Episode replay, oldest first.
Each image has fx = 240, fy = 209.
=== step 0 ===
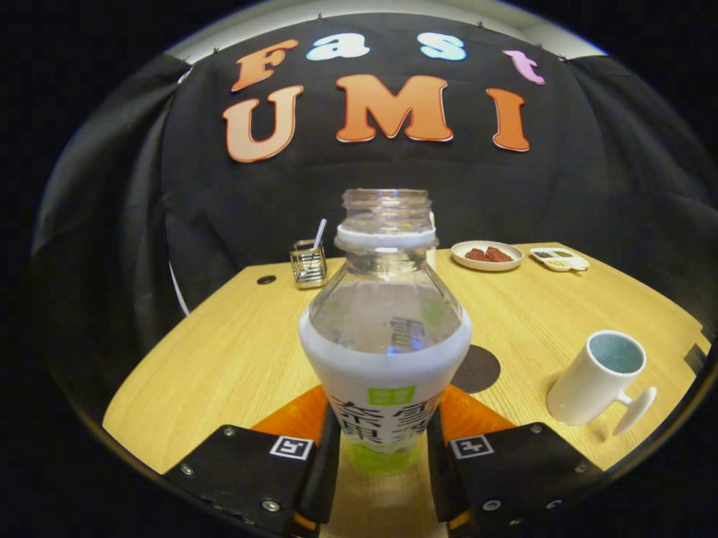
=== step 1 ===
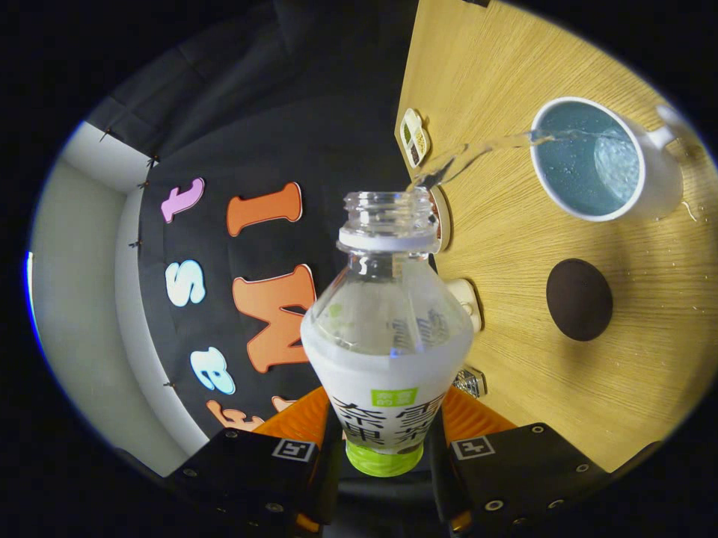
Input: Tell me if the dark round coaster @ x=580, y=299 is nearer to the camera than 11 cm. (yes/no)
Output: No
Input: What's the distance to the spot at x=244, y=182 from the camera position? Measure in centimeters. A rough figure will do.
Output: 84 cm
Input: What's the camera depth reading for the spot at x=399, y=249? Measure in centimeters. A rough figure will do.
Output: 7 cm
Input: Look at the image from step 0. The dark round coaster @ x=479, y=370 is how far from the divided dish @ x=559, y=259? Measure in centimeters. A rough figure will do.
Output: 51 cm
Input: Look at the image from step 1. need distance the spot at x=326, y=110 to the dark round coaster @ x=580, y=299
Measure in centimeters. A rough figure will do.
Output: 111 cm
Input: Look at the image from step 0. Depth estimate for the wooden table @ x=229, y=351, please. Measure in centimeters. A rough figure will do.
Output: 33 cm
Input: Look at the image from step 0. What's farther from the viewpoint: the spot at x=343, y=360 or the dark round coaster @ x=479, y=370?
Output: The dark round coaster @ x=479, y=370
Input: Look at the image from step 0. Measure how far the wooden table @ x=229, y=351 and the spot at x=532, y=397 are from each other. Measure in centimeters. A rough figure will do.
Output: 42 cm
